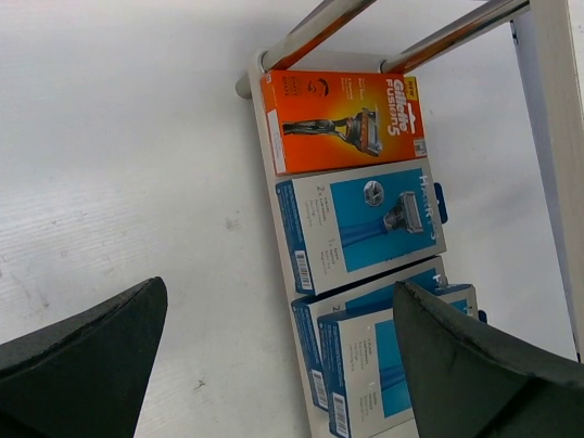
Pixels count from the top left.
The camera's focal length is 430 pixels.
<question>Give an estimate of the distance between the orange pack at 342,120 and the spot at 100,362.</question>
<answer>0.386 meters.</answer>
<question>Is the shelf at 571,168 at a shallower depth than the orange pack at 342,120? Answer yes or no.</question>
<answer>Yes.</answer>
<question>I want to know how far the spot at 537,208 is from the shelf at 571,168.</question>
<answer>0.667 meters.</answer>
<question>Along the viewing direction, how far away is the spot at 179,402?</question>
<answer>0.426 meters.</answer>
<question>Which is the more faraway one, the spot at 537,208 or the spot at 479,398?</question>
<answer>The spot at 537,208.</answer>
